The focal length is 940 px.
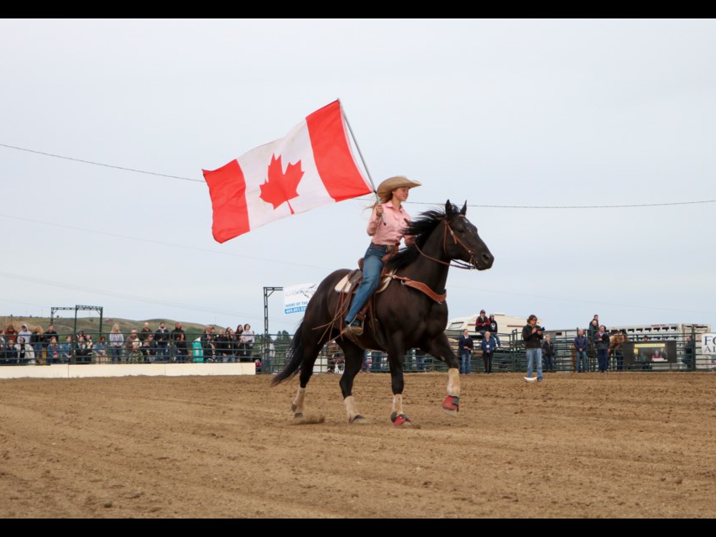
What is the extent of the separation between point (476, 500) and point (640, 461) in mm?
2237

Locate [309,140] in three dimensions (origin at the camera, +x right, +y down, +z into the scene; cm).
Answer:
(-71, -187, 1378)

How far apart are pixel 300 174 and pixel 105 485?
7723mm

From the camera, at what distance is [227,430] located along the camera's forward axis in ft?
34.0

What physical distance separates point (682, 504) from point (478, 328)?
2650 centimetres

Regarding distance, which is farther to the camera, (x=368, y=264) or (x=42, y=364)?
(x=42, y=364)

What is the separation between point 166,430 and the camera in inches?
414

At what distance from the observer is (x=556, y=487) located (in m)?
6.15

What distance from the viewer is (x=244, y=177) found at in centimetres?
1396

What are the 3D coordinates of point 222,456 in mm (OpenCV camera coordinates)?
(-1156, 1606, 8074)

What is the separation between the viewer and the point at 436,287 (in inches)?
430

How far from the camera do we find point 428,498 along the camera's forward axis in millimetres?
5834

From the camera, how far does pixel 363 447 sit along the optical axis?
854 cm

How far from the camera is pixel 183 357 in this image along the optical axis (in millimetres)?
32536

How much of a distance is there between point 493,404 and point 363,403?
2120 millimetres

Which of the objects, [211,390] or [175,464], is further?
[211,390]

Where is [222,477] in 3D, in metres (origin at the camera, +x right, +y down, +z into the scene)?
(-0.99, 1.52, 6.89)

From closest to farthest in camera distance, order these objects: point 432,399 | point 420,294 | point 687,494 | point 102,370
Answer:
point 687,494 → point 420,294 → point 432,399 → point 102,370

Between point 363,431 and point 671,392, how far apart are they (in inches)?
355

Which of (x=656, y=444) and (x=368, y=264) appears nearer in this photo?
(x=656, y=444)

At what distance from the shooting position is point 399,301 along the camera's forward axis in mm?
10861

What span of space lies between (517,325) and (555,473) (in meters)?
44.0

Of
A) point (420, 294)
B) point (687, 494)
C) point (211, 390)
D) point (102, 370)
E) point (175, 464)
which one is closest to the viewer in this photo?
point (687, 494)
